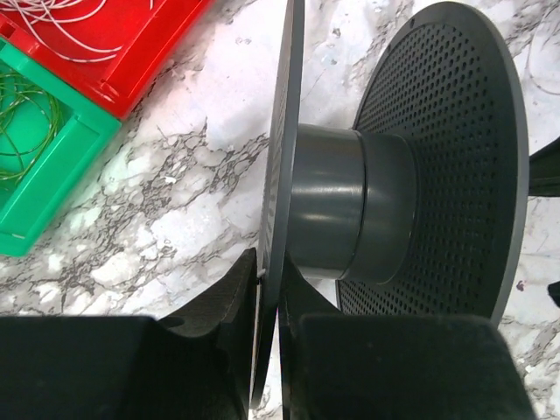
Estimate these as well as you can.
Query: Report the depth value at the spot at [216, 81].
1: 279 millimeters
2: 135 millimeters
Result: 1
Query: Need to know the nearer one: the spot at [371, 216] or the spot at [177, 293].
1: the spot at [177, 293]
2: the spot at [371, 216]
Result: 2
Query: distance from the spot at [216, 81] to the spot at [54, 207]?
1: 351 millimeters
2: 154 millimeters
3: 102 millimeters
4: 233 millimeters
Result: 2
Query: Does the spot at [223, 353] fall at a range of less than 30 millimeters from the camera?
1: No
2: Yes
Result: 1
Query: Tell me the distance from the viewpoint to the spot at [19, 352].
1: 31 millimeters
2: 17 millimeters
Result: 1
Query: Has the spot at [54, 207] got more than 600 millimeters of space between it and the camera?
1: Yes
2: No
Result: 2
